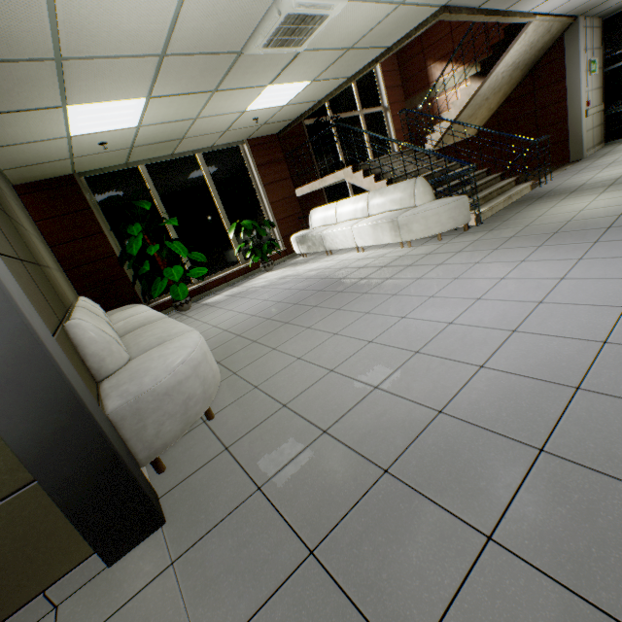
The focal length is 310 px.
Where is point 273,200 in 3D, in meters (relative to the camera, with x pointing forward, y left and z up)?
(8.77, 1.06, 3.11)

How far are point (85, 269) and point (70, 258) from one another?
32 centimetres

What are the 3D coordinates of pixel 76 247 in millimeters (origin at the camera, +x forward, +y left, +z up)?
(6312, 4764, 1292)

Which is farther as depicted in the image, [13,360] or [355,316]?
[355,316]

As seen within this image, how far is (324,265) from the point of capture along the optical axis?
664 cm

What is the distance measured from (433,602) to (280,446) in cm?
112

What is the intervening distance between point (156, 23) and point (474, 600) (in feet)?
15.1

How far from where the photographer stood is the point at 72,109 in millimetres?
3881

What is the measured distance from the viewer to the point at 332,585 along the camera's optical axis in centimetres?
119

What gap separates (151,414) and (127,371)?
1.51 feet

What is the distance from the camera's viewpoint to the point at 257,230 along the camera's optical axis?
25.0 feet

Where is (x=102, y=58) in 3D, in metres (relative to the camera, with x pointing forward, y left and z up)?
(3.17, 2.12, 2.57)

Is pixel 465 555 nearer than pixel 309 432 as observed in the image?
Yes

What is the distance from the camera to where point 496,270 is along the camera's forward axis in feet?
11.3

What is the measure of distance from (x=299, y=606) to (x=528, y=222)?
217 inches

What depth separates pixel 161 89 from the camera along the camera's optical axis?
4.16 metres

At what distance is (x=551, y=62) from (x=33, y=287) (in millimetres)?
12098

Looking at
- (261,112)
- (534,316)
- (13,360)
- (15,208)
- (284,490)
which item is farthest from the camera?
(261,112)

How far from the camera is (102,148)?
541 cm

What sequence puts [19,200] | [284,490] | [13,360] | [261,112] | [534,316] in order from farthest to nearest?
[261,112], [19,200], [534,316], [284,490], [13,360]

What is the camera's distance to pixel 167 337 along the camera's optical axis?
9.53 feet

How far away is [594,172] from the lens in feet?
21.3

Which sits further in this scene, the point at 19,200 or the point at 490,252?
the point at 19,200
